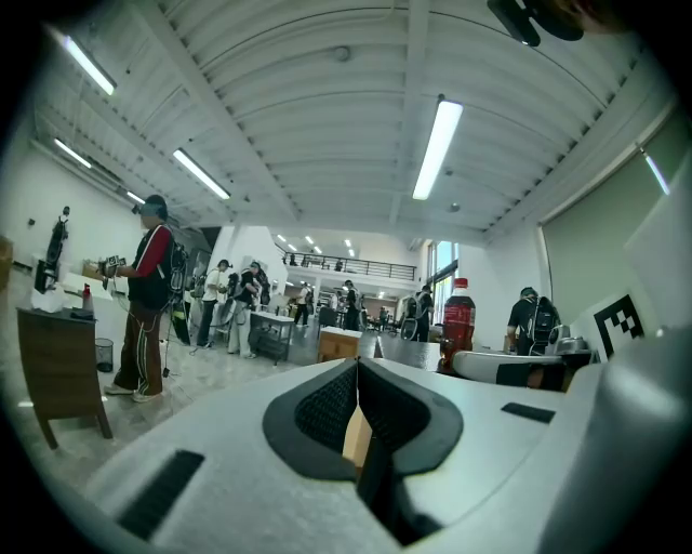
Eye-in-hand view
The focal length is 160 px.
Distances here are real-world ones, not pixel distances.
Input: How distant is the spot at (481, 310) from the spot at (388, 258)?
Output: They're about 8.2 ft apart.
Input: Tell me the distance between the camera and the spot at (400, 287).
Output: The camera is 13.7 ft from the spot at (400, 287).
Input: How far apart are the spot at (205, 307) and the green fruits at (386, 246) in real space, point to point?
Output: I can't spot any green fruits.
